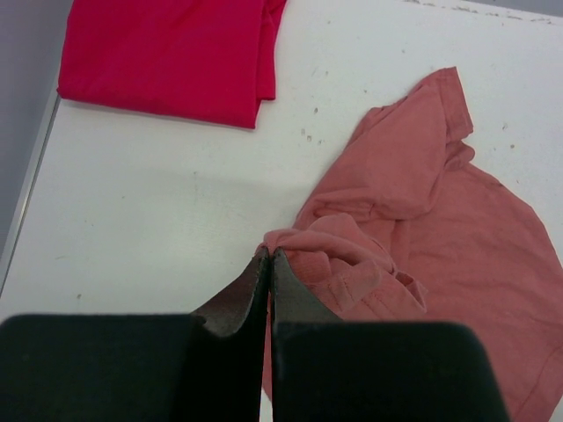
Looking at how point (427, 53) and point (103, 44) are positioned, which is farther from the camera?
point (427, 53)

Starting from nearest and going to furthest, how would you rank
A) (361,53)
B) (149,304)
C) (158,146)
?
1. (149,304)
2. (158,146)
3. (361,53)

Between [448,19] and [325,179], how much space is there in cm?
29.7

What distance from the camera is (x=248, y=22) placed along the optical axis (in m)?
0.406

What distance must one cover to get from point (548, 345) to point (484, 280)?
0.327 ft

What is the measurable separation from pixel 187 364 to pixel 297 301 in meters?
0.058

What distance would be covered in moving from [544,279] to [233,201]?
1.249 ft

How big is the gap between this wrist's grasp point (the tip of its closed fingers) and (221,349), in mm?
103

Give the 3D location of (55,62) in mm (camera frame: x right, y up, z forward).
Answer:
(-297, 194, 435)

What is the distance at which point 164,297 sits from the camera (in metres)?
0.376

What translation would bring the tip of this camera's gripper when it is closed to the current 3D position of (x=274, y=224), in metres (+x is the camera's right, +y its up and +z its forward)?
(-0.006, 0.012, 0.250)

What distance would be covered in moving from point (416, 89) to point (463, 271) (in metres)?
0.233

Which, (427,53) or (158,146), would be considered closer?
(158,146)

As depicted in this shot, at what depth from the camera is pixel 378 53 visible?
0.450 meters

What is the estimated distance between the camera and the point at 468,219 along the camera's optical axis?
412 mm

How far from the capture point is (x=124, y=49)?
1.306 feet

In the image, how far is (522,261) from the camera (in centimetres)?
40.6

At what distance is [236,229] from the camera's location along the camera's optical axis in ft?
1.296

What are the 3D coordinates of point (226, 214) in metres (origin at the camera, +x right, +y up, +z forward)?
(-0.070, -0.001, 0.397)

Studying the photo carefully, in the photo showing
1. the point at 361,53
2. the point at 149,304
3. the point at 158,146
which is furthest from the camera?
the point at 361,53

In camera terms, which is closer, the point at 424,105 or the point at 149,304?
the point at 149,304

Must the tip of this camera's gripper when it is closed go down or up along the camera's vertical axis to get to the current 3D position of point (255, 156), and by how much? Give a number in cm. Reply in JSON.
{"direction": "up", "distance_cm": 9.4}

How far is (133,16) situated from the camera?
404 millimetres

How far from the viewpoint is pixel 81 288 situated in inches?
14.66

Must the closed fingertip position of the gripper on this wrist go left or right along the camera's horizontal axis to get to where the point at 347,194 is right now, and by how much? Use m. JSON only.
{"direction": "right", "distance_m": 0.074}

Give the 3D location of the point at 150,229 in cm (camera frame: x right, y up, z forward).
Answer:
(-15.5, -1.8, 38.9)

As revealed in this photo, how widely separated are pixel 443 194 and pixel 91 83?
43.5 centimetres
